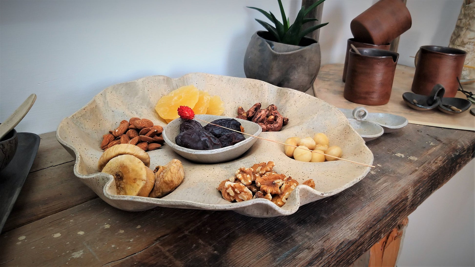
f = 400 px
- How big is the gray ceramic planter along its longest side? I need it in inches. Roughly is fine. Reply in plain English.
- 5 inches.
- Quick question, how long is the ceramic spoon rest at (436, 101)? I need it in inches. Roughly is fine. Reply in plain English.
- I'd guess 5 inches.
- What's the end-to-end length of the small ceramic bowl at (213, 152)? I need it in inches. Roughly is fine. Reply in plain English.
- My estimate is 4 inches.
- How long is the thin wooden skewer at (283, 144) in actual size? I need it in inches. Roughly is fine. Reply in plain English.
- 10 inches or so.
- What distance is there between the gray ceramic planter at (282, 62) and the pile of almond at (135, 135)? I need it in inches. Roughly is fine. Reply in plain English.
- It comes to 11 inches.
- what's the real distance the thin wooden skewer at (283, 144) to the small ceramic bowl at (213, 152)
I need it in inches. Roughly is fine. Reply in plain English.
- roughly 4 inches
